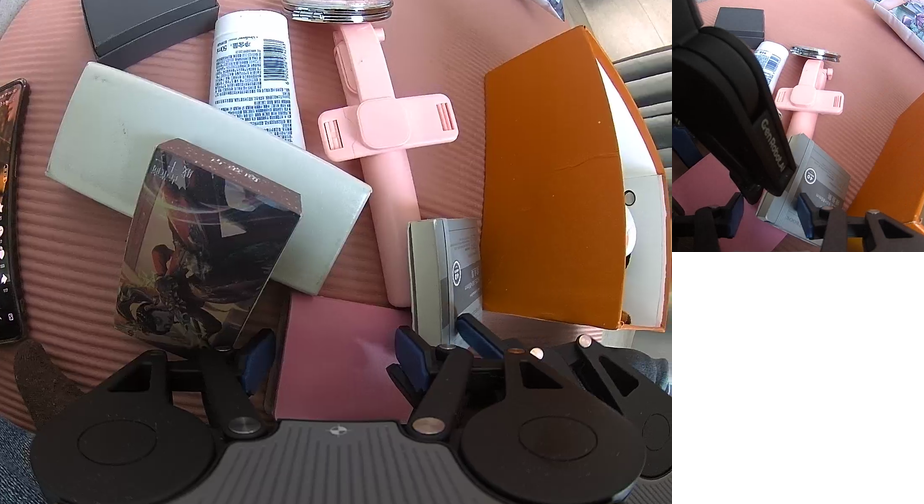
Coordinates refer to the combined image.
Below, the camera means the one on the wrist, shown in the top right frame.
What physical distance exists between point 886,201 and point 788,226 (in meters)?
0.079

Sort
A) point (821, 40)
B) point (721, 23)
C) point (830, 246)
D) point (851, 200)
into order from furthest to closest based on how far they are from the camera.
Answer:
point (821, 40) → point (721, 23) → point (851, 200) → point (830, 246)

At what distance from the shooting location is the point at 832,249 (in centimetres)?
6.0

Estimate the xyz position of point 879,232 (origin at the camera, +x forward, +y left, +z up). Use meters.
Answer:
(0.069, -0.032, -0.039)

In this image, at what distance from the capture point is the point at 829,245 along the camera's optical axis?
0.062m

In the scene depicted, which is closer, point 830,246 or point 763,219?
point 830,246

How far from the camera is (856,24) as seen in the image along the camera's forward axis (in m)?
0.433

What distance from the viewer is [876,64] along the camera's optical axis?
0.366m

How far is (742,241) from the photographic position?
0.493 ft

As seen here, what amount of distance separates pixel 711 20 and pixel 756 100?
33.1 centimetres

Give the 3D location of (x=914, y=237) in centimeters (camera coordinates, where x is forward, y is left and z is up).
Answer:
(6.3, -4.5, -3.9)

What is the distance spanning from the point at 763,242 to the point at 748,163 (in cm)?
9.8

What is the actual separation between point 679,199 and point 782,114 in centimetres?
14.6

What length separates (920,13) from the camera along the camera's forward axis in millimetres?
374

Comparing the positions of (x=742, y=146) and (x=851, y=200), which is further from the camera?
(x=851, y=200)

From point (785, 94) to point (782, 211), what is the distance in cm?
12.9

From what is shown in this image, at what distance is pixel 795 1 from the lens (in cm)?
42.0

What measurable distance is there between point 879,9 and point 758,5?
0.866 ft

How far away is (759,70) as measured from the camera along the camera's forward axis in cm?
6.8

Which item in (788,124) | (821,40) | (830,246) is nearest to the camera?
(830,246)

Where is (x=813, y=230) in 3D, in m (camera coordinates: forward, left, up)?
(0.090, -0.008, -0.048)

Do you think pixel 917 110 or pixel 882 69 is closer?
pixel 917 110

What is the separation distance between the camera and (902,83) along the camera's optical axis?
1.188 feet
